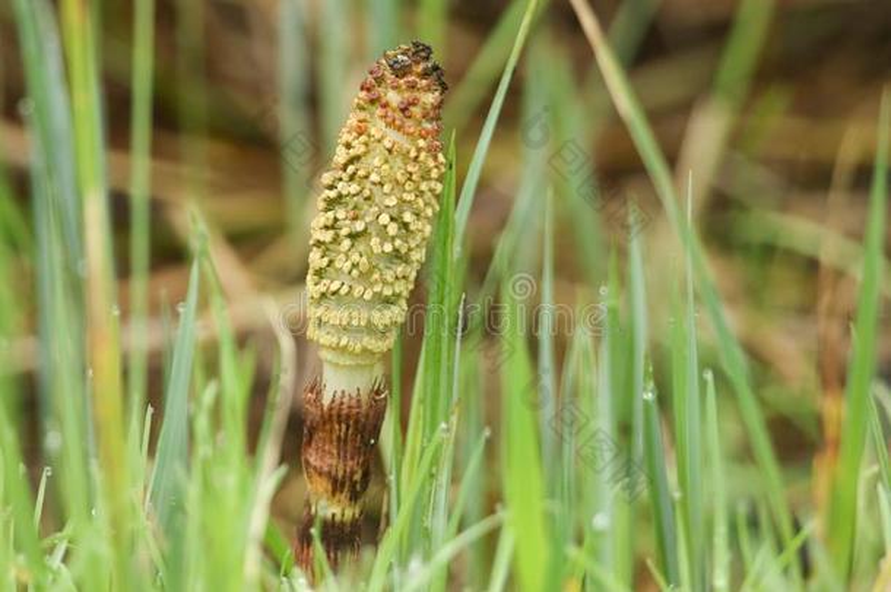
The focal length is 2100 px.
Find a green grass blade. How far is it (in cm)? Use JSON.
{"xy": [859, 366], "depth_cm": 50.5}
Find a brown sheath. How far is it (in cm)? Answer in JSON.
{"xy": [336, 468], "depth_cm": 48.3}
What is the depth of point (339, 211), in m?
0.454
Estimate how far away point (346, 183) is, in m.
0.454
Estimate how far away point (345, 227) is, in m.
0.454
